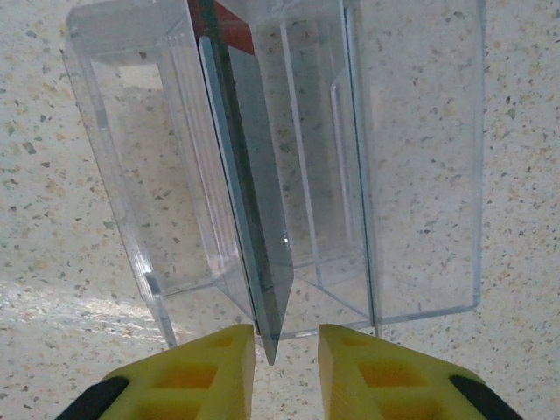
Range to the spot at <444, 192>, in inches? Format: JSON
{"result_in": 7}
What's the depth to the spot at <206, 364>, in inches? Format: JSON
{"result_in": 3}
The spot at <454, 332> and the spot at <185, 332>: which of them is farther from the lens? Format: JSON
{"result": "spot at <454, 332>"}
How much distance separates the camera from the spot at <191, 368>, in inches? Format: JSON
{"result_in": 3}
